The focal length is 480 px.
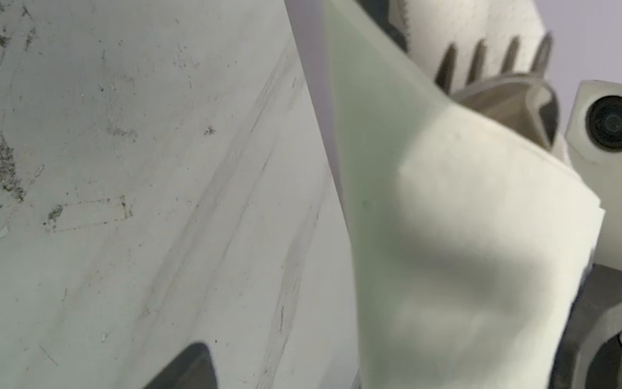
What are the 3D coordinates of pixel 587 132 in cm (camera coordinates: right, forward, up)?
(11.4, 18.3, 2.2)

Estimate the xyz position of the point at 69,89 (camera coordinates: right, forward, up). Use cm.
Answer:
(-13.2, 30.9, 5.9)

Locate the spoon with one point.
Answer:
[499, 108]

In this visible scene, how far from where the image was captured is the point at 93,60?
0.324 metres

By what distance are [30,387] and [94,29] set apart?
182mm

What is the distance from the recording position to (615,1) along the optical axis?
18.35 inches

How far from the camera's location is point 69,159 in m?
0.306

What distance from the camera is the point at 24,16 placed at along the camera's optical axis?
0.289m

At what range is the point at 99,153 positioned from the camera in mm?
324

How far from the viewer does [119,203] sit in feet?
1.090

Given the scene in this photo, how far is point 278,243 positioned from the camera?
1.575ft

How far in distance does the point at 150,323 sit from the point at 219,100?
168 mm

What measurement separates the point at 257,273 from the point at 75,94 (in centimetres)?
19.9

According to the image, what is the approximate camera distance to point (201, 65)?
412mm

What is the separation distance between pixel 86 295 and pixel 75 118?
0.091 meters
